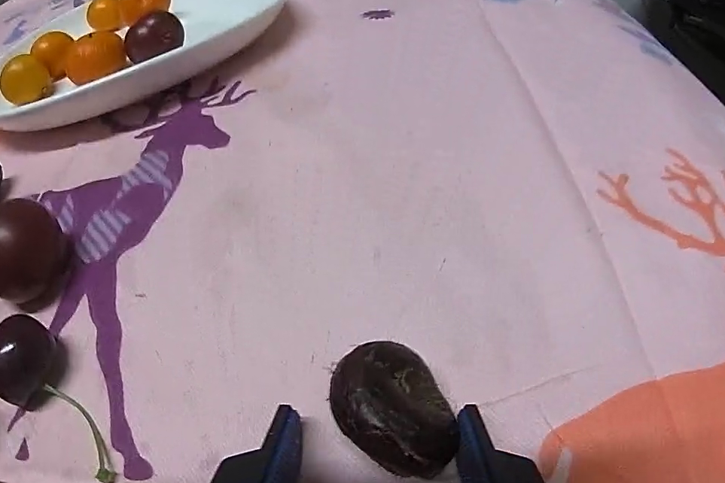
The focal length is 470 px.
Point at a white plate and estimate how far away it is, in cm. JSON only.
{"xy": [223, 7], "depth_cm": 30.4}
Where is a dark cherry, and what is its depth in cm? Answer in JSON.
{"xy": [156, 34], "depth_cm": 22.3}
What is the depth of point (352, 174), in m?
0.18
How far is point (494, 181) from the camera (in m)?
0.18
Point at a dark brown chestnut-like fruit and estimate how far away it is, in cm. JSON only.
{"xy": [386, 401], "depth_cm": 10.5}
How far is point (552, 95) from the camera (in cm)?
21.9
